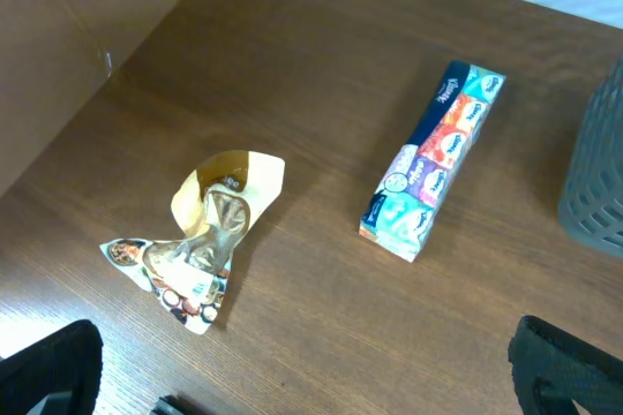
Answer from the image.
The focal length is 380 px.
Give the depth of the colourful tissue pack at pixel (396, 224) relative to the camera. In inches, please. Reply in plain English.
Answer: The colourful tissue pack at pixel (396, 224) appears at a camera distance of 15.7 inches.
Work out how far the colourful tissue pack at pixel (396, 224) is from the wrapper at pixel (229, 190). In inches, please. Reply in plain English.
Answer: The 3D distance between the colourful tissue pack at pixel (396, 224) and the wrapper at pixel (229, 190) comes to 7.7 inches.
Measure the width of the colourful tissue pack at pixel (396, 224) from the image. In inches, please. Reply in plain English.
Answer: Width-wise, the colourful tissue pack at pixel (396, 224) comes in at 2.5 inches.
